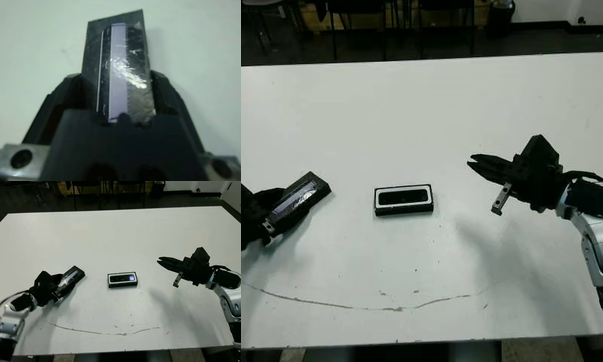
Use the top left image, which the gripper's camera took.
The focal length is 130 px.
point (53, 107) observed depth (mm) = 70
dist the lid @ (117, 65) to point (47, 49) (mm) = 118
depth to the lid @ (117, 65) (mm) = 102
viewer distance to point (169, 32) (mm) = 149
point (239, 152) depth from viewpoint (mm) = 101
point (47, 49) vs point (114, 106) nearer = point (114, 106)
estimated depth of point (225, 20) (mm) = 143
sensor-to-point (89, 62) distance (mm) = 109
